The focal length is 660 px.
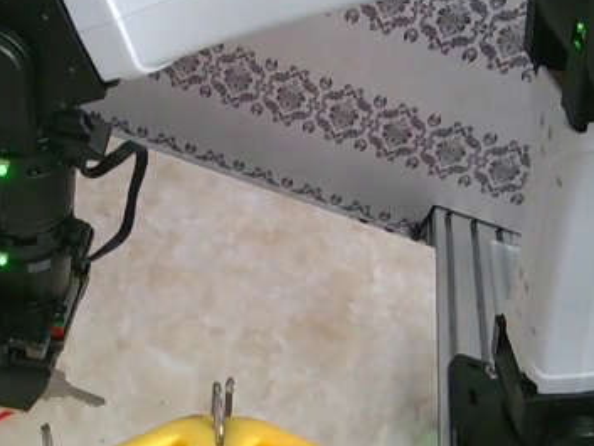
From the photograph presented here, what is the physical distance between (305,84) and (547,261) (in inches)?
15.84

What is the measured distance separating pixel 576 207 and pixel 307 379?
0.277 metres

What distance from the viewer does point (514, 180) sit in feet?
2.401

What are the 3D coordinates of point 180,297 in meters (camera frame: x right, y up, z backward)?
(-0.098, -0.062, -0.553)

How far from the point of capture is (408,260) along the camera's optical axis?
0.685 metres

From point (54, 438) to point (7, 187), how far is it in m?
0.218

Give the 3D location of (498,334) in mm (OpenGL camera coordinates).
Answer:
(134, -74, -463)

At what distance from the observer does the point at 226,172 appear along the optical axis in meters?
0.782

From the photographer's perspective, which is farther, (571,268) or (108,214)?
(108,214)

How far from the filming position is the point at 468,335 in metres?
0.628

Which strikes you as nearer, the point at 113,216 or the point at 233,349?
the point at 233,349

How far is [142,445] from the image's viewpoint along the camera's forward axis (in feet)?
0.264

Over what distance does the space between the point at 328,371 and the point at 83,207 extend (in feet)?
0.866

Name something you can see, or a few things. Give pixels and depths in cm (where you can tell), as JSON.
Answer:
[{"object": "keys", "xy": [78, 392], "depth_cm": 45.6}, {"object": "keyring", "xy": [221, 404]}]

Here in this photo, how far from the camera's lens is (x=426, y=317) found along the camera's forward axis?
0.631 m

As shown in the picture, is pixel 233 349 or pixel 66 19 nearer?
pixel 66 19

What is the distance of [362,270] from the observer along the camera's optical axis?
65.2 cm

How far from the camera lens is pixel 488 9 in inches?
24.65
